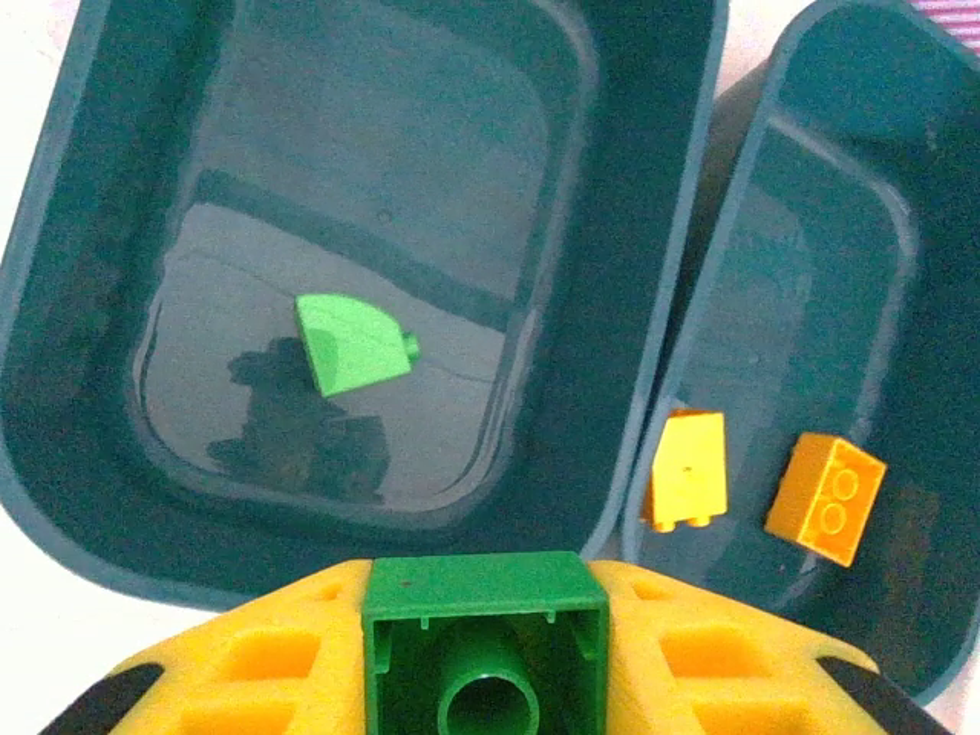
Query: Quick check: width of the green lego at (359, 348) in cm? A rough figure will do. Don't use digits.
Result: Three centimetres
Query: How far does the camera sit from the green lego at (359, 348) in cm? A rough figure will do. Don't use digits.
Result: Nineteen centimetres
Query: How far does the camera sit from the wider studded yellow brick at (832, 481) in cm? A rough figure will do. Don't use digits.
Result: Twenty-six centimetres
